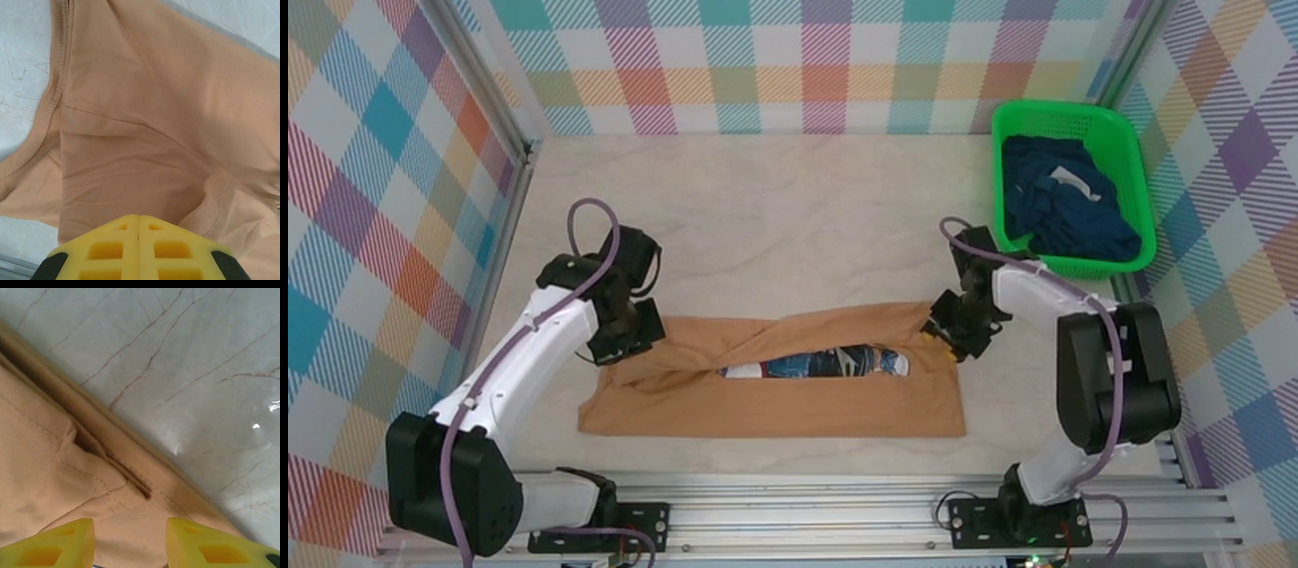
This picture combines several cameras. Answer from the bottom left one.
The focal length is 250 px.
### In the wrist camera image, what side-to-side and up-down translation aligns the tool tip with the folded hem at 22,392 in centimetres? Round it. Leave out the unit. Use signs: + is right and down.
[-3, -5]

### Distance of the folded hem at 22,392 from the lens in centimetres? Round it. Leave out the unit.
8

